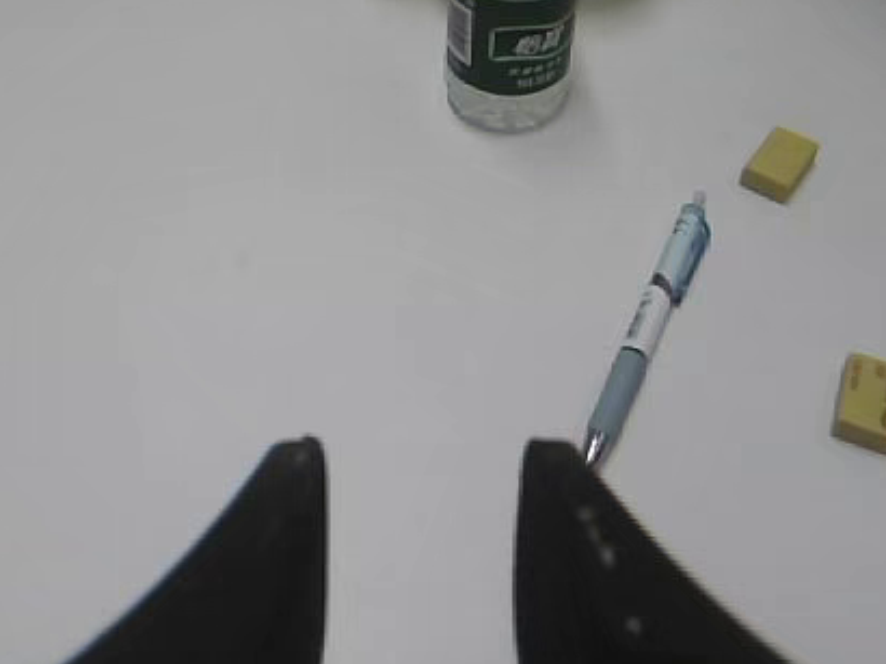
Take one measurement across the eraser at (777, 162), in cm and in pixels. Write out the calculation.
Physical span ≈ 2.3 cm
Opposite edges: (757, 149), (802, 179)
Span in pixels = sqrt((802 - 757)^2 + (179 - 149)^2) = 54 px
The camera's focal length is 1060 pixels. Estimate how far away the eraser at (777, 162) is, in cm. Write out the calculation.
Depth = focal length * physical span / span in pixels = 1060 * 2.3 / 54 = 45.1 cm
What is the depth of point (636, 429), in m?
0.395
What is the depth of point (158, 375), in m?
0.417
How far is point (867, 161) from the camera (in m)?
0.483
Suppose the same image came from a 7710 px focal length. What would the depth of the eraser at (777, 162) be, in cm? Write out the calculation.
Depth = focal length * physical span / span in pixels = 7710 * 2.3 / 54 = 328.4 cm
